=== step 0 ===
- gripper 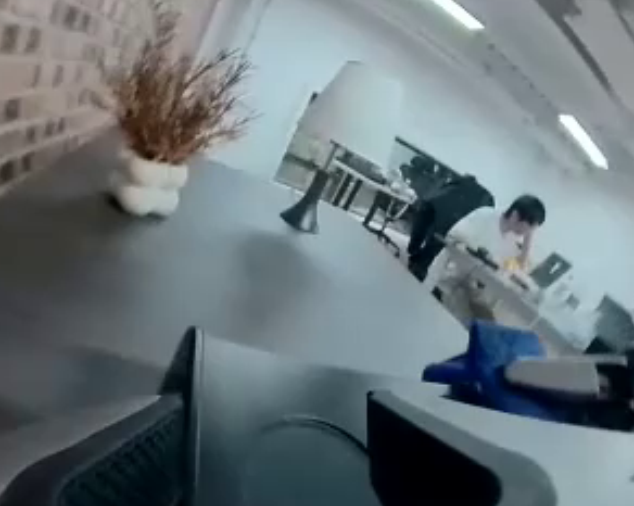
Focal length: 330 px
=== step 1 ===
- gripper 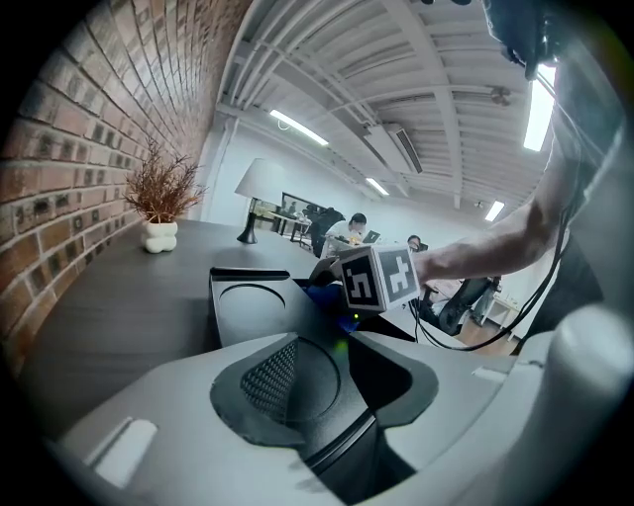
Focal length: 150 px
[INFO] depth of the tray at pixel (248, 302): 0.2 metres.
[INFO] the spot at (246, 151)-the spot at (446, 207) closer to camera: The spot at (246, 151).
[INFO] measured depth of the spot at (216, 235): 0.6 metres.
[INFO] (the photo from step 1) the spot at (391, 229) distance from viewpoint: 4.6 metres.
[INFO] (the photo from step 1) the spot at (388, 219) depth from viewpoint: 4.6 metres.
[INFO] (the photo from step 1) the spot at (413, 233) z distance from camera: 4.2 metres.
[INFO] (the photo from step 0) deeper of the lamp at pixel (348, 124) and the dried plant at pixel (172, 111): The lamp.
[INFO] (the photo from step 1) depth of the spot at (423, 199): 4.0 metres.
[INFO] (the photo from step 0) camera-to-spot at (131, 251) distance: 0.3 metres.
